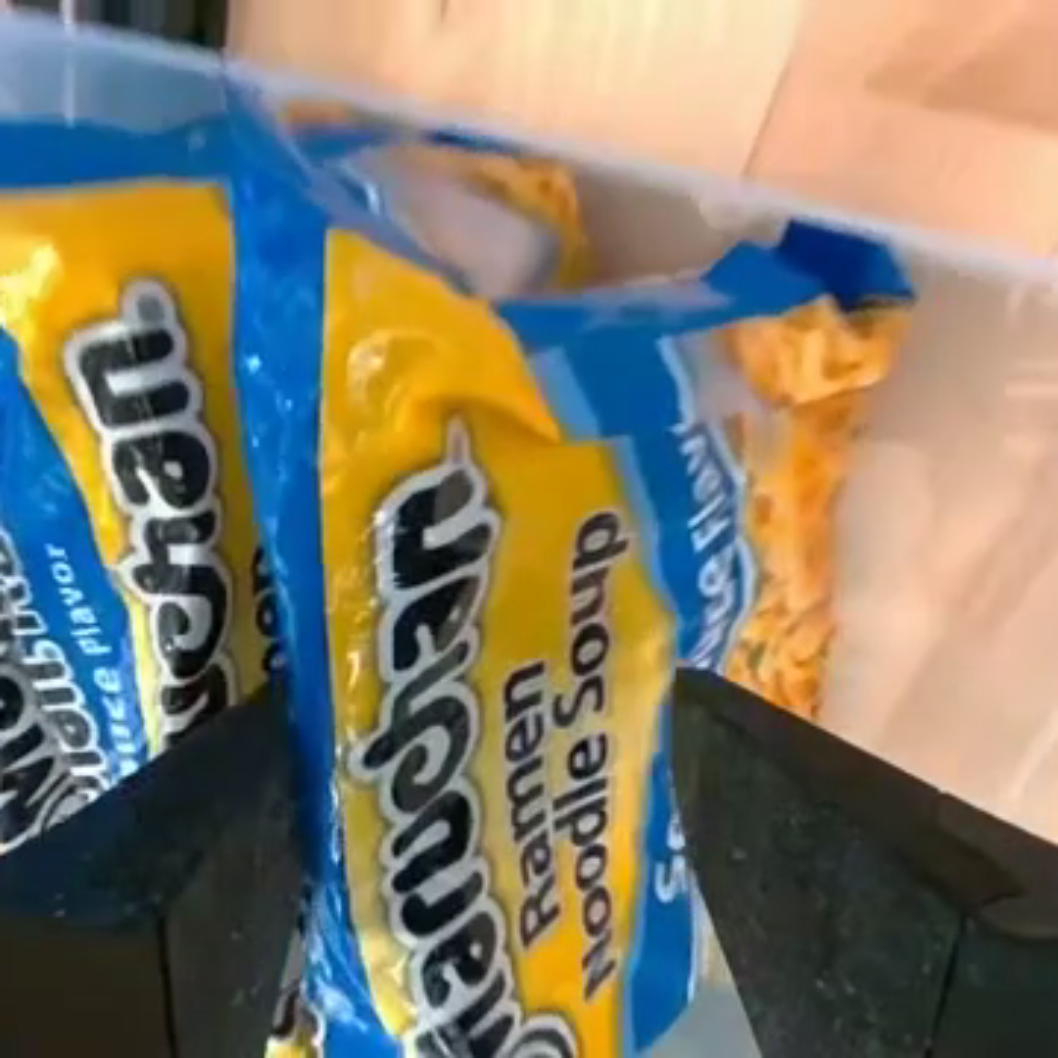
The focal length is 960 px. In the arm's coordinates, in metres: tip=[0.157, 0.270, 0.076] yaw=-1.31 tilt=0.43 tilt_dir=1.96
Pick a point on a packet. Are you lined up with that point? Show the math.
Packet: pixel (515, 509)
Where the gripper would land: (490, 705)
Error right in the picture ≈ 0.004 m
Error up in the picture ≈ 0.027 m
Picture right, in the arm's axes = (cos(yaw), sin(yaw)) = (cos(-1.31), sin(-1.31)) = (0.258, -0.966)
Picture up, in the arm's axes = (-sin(yaw), cos(yaw)) = (0.966, 0.258)
Move = error right × picture right + error up × picture up = 0.004 × (0.258, -0.966) + 0.027 × (0.966, 0.258) = (0.027, 0.003) m
Target = tip + move = (0.157, 0.270) + (0.027, 0.003) = (0.184, 0.273) m
Distance to move = √(0.027² + 0.003²) = 0.027 m
Lined up (within 0.02 m)? 0.027 ≥ 0.02, so no
